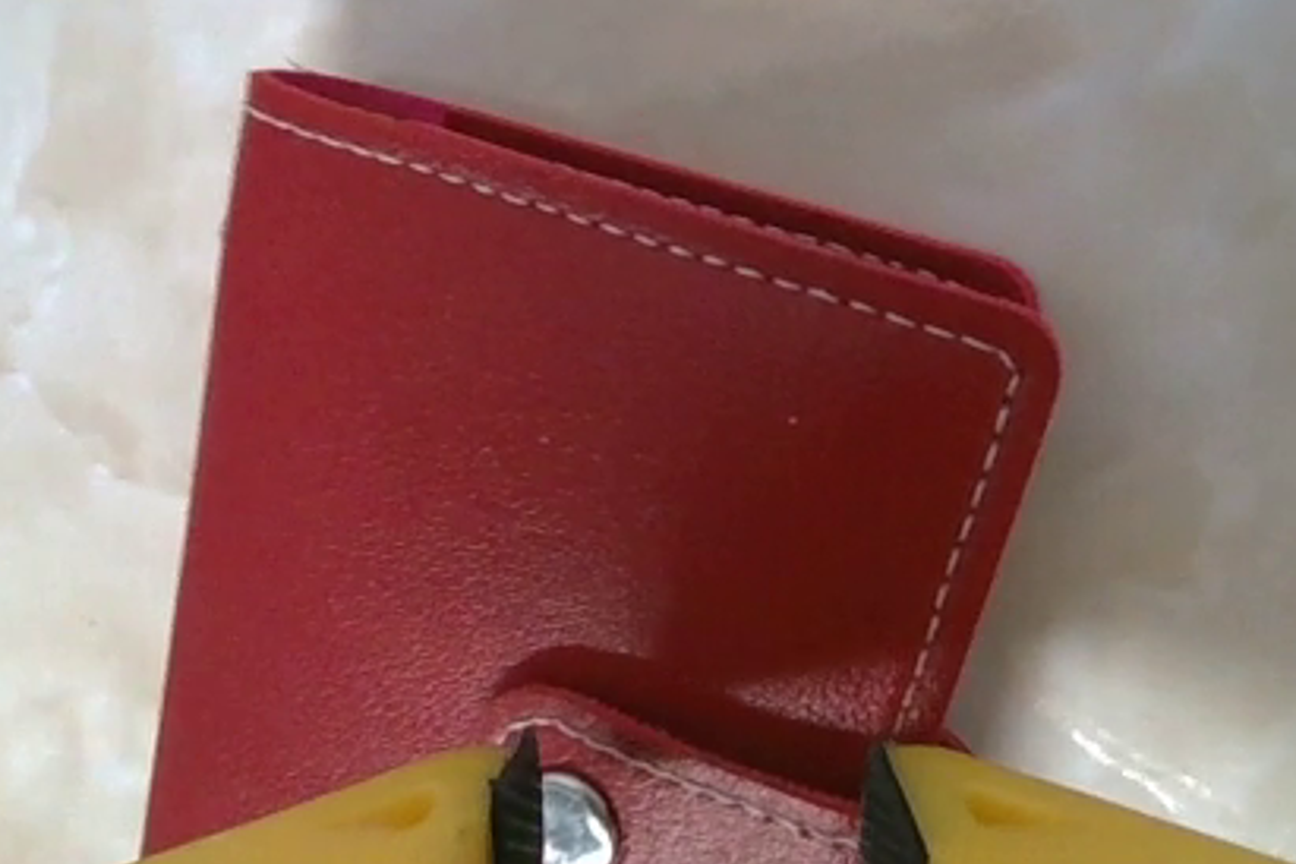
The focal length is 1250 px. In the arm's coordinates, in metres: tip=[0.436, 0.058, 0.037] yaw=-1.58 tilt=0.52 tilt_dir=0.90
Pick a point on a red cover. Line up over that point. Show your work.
Red cover: at (569, 452)
Spot straight below the gripper: (731, 774)
Gap right in the image ~ -0.013 m
Gap up in the image ~ 0.025 m
Image right, in the arm's axes = (cos(yaw), sin(yaw)) = (cos(-1.58), sin(-1.58)) = (-0.009, -1.000)
Image up, in the arm's axes = (-sin(yaw), cos(yaw)) = (1.000, -0.009)
Move = gap right * image right + gap up * image up = -0.013 * (-0.009, -1.000) + 0.025 * (1.000, -0.009) = (0.025, 0.013) m
Goal = tip + move = (0.436, 0.058) + (0.025, 0.013) = (0.461, 0.071) m
Length of the move = sqrt(0.025**2 + 0.013**2) = 0.028 m
Lined up before moving (within 0.02 m)? 0.028 >= 0.02, so no
